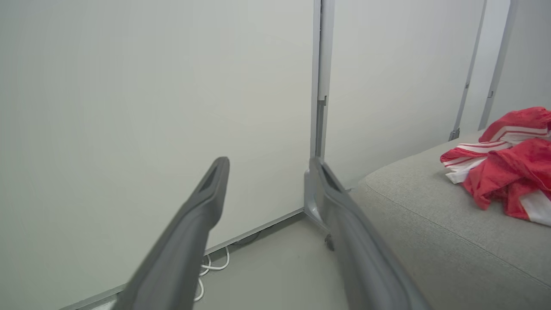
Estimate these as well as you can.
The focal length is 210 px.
the seat at <430, 228> depth (from camera) - 0.369 m.
more distant of pixel <413, 150> / pixel <420, 272> - Pixel <413, 150>.
sensor-to-pixel <484, 31> distance - 1.091 m.
camera range gap pixel <320, 54> over pixel <109, 150> - 0.220 m.
far object pixel <302, 63> vs pixel <132, 147> - Pixel <302, 63>.
